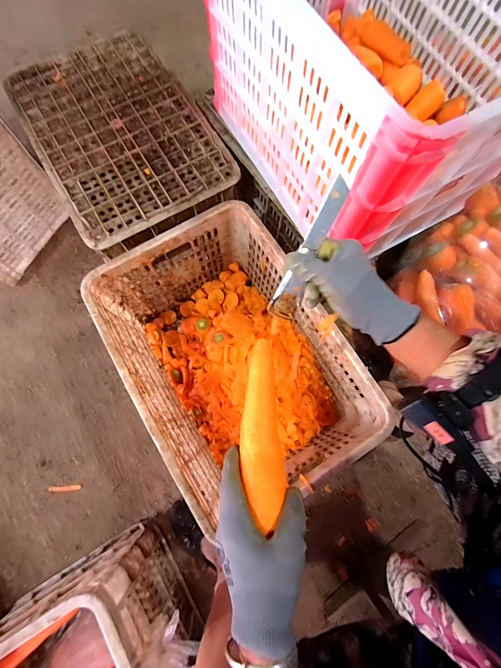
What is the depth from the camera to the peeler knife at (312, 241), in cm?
34.1
